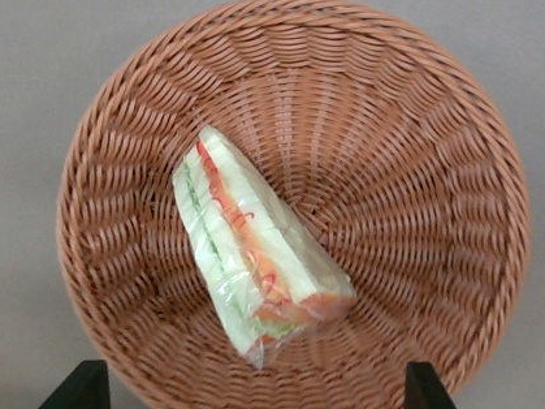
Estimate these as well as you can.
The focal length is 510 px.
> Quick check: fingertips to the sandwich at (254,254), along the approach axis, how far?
10.0 cm
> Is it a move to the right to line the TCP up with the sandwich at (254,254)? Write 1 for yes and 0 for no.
0
